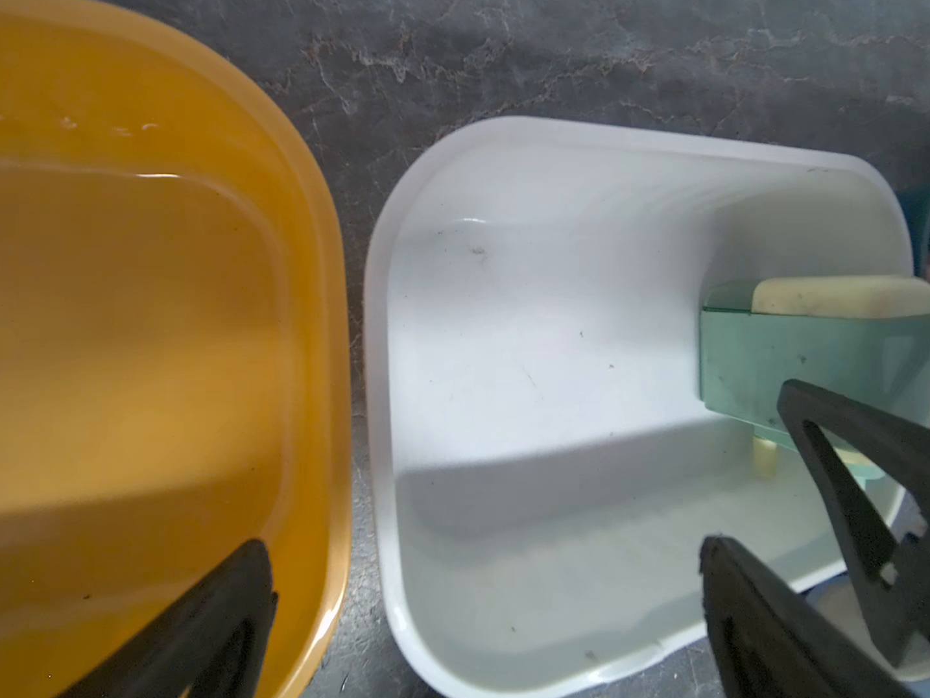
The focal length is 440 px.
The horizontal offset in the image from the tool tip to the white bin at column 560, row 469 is 4 cm right.
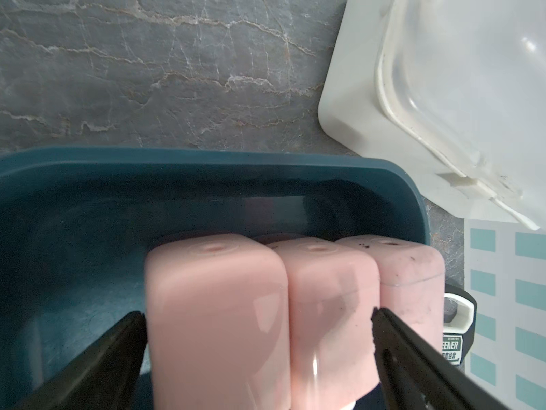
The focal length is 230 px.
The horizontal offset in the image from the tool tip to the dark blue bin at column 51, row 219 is 11 cm left.
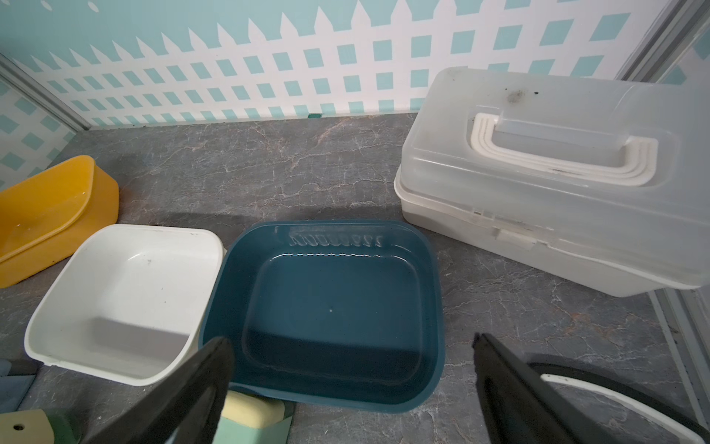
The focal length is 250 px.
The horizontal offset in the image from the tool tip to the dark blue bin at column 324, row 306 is 3 cm left.
